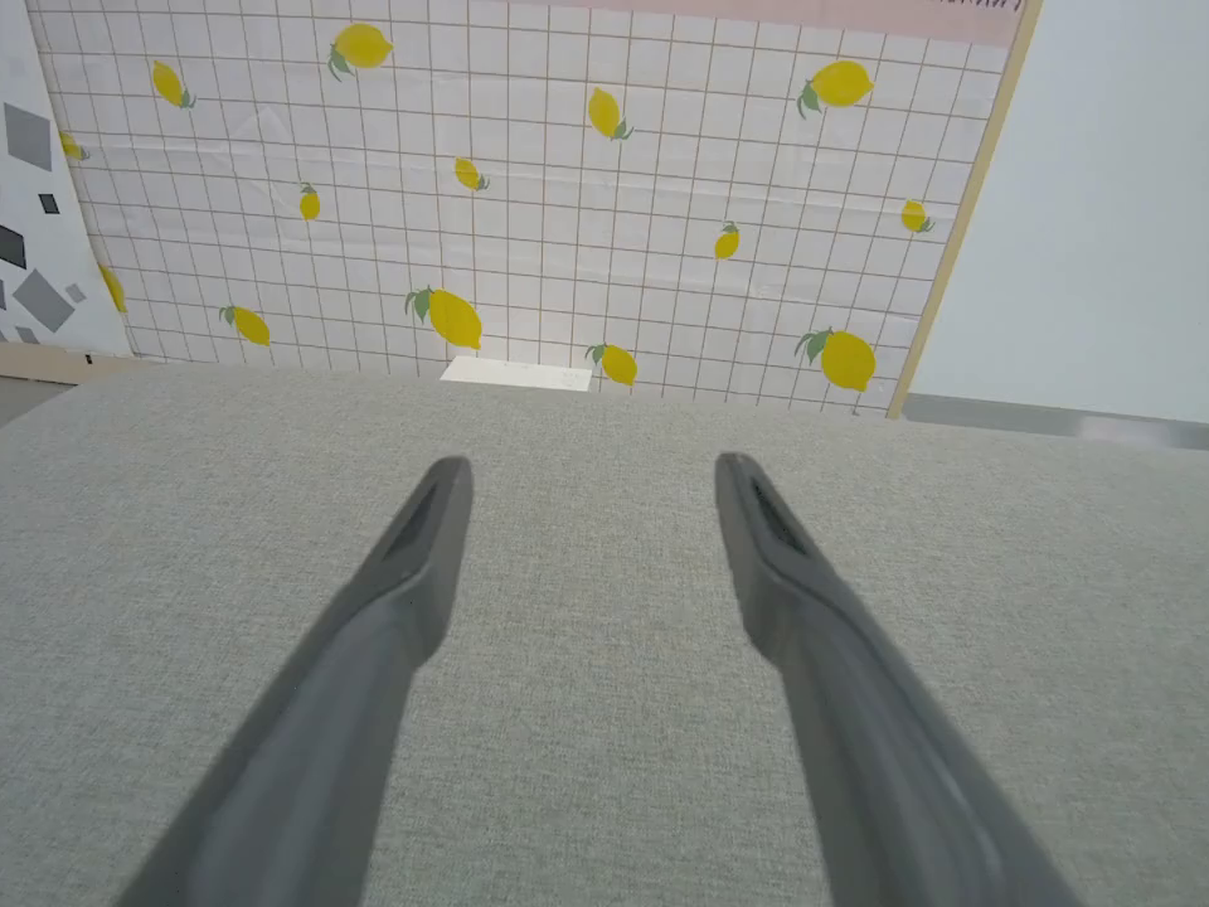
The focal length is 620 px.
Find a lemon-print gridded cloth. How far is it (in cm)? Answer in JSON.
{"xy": [518, 159], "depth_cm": 76.3}
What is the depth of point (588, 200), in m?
0.778
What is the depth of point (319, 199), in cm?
81.6
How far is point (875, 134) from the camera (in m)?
0.698
